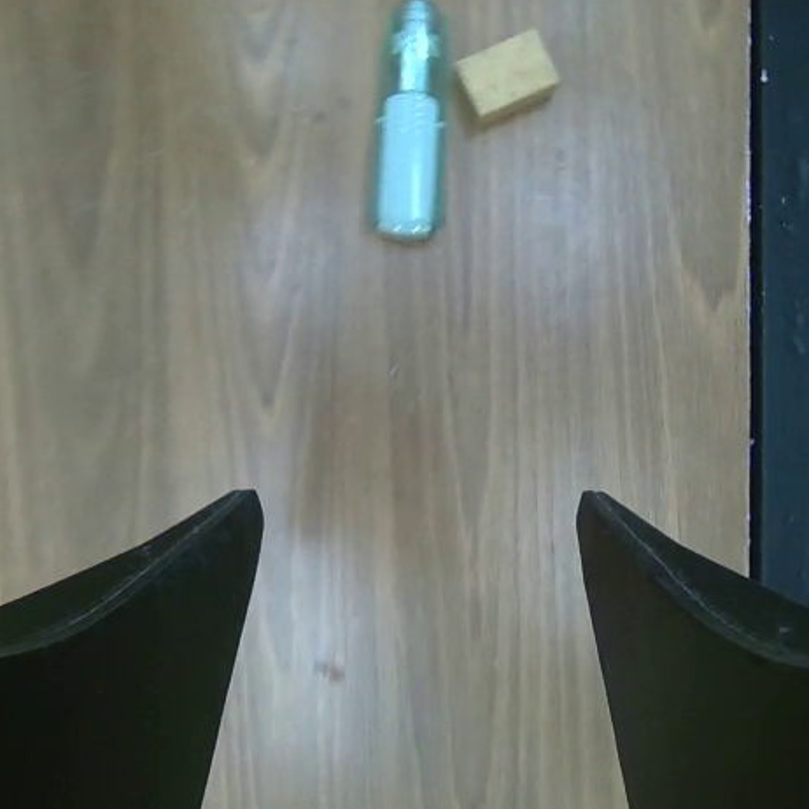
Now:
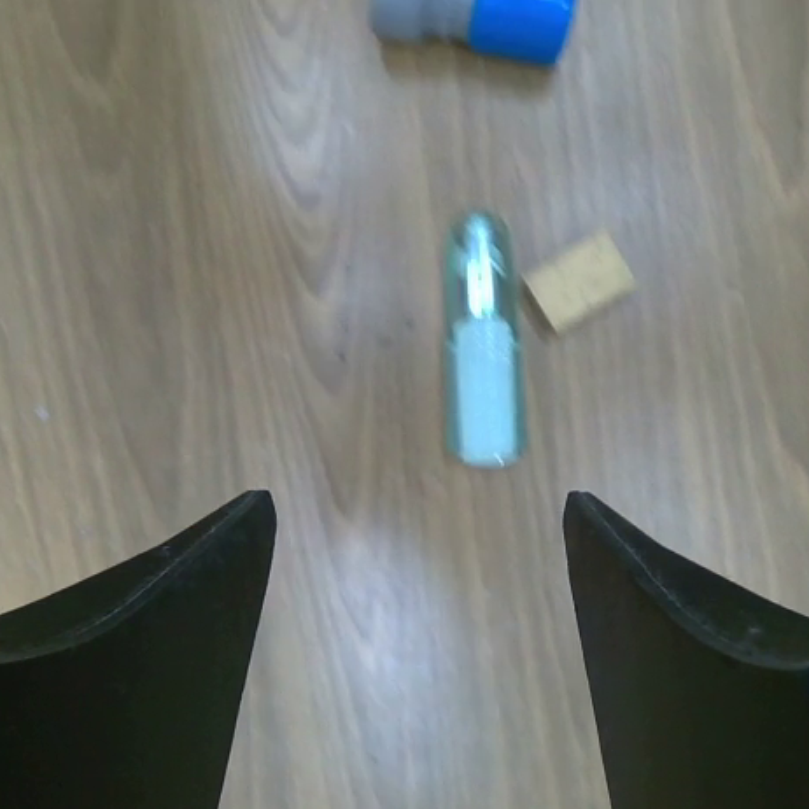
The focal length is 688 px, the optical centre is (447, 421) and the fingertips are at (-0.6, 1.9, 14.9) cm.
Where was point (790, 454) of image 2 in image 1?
[689, 271]
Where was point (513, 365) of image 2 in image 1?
[438, 140]
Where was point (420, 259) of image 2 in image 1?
[361, 43]
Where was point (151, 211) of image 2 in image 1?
out of view
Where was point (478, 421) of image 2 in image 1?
[399, 191]
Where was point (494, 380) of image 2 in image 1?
[418, 152]
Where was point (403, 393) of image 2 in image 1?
[331, 169]
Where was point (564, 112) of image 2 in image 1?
out of view
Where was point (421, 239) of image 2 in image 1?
[364, 23]
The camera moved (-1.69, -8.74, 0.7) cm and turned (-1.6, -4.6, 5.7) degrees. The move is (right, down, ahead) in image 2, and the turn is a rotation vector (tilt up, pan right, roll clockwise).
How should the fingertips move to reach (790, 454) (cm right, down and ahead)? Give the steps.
Match in image 1: (689, 271)
Lens distortion: small
With the camera's turn undone = (689, 271) rotated by (1.6, 4.6, -5.7) degrees = (737, 219)
Parallax in y = 219 - 454 = -235 px
Pixels from centre = 219 - 421 = -202 px
Depth = (focal length × move down - pixels from centre × move ahead) / parallax = (688 × (-8.74) - (-202) × 0.7) / (-235) = (-6013.12 - (-141.4)) / (-235) = -5871.72 / (-235) = 25.0 cm
Right of the camera = (x - centre x) × depth / focal length = (790 - 447) × 25.0 / 688 = 12.5 cm
Down from the camera = (y - centre y) × depth / focal length = (454 - 421) × 25.0 / 688 = 1.2 cm
Offset = (right, down, depth) - fingertips = (12.5, 1.2, 25.0) - (-0.6, 1.9, 14.9) = (13.1, -0.7, 10.1) cm
Is that point where the fingertips would close? no
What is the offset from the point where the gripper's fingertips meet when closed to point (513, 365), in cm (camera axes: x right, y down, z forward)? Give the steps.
Match in image 1: (438, 140)
Lens distortion: small
With the camera's turn undone = (438, 140) rotated by (1.6, 4.6, -5.7) degrees = (464, 117)
Parallax in y = 117 - 365 = -248 px
Pixels from centre = 117 - 421 = -304 px
Depth = (focal length × move down - pixels from centre × move ahead) / parallax = (688 × (-8.74) - (-304) × 0.7) / (-248) = (-6013.12 - (-212.8)) / (-248) = -5800.32 / (-248) = 23.4 cm
Right of the camera = (x - centre x) × depth / focal length = (513 - 447) × 23.4 / 688 = 2.2 cm
Down from the camera = (y - centre y) × depth / focal length = (365 - 421) × 23.4 / 688 = -1.9 cm
Offset = (right, down, depth) - fingertips = (2.2, -1.9, 23.4) - (-0.6, 1.9, 14.9) = (2.8, -3.8, 8.5) cm
Is that point where the fingertips would close? no
